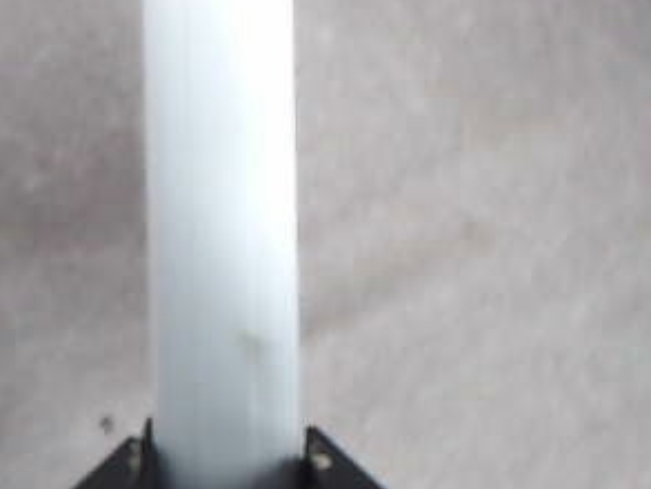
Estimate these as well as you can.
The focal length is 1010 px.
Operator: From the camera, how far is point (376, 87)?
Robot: About 357 millimetres from the camera.
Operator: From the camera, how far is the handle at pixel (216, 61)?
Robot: About 113 millimetres from the camera.
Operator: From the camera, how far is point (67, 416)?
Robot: About 305 millimetres from the camera.
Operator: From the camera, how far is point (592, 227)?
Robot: About 352 millimetres from the camera.
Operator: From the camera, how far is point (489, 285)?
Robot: About 340 millimetres from the camera.
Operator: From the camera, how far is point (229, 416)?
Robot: About 113 millimetres from the camera.
